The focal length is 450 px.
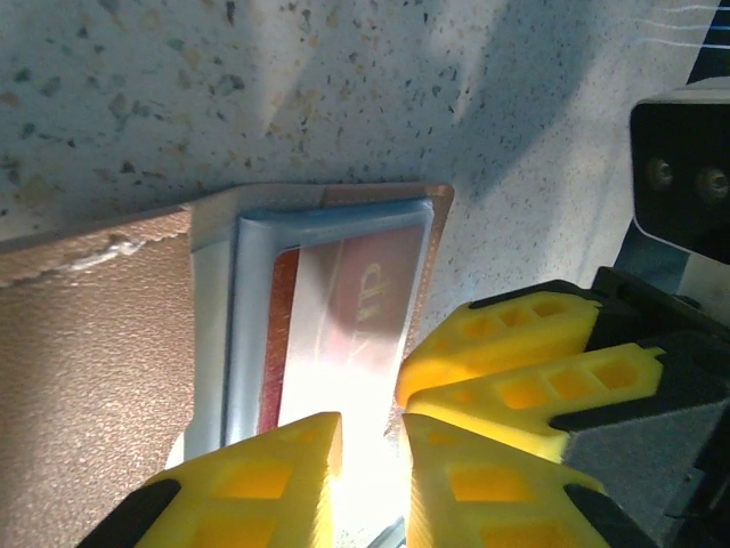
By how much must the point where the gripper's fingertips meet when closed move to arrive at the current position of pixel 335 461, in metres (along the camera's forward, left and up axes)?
(-0.012, 0.007, 0.000)

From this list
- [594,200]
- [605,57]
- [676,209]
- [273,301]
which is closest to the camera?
[273,301]

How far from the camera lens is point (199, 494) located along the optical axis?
60mm

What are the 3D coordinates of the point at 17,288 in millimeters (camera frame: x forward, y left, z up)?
(63, 49, -2)

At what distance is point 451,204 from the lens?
16.7 cm

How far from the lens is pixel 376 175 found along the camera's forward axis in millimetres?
126

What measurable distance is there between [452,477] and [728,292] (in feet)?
0.394

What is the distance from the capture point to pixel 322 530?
6.5cm

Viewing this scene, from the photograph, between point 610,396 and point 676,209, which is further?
point 676,209

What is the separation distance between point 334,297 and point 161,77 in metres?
0.059

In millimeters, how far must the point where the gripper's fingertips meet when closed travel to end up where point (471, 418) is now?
26

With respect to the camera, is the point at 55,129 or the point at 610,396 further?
the point at 610,396

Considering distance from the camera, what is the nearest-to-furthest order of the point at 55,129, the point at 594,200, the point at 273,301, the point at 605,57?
the point at 55,129
the point at 273,301
the point at 605,57
the point at 594,200

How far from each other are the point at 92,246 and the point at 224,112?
0.034 metres

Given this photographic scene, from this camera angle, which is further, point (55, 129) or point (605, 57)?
point (605, 57)

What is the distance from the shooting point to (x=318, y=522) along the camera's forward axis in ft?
0.198

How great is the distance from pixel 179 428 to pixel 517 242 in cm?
19.5

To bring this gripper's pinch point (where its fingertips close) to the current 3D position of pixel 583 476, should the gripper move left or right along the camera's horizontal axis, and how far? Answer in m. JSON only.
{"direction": "right", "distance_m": 0.031}

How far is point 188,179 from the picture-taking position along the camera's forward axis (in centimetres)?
8.3

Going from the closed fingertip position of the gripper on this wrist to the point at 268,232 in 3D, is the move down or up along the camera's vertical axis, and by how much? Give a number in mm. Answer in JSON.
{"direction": "up", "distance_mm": 42}

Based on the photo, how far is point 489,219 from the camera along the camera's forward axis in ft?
0.654

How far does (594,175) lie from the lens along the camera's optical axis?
315 millimetres

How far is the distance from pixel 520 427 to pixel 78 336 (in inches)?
3.49

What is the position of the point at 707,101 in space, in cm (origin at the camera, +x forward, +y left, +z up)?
(10.7, -8.3, 4.2)

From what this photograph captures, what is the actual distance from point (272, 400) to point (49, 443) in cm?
4.6

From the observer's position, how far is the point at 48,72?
61 millimetres

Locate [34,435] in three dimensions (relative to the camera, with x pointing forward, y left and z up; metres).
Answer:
(0.073, 0.055, -0.027)
